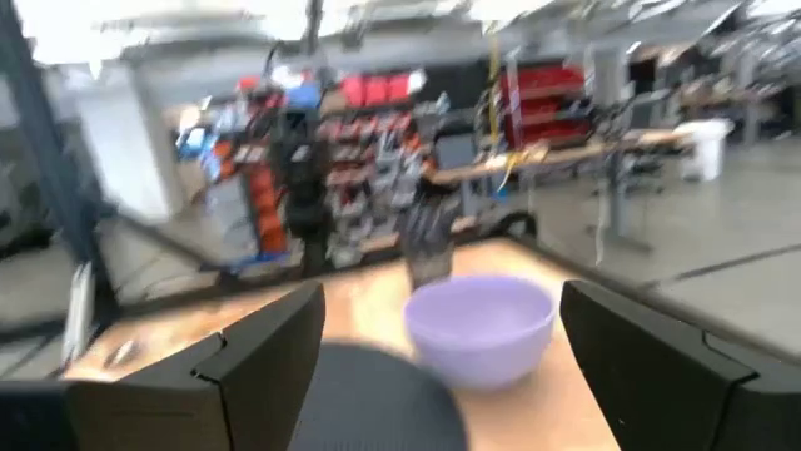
Is the lavender bowl located at x=479, y=323 at a distance of less than 7in from the tips of the gripper fingers? Write 1 for yes and 0 for no.
0
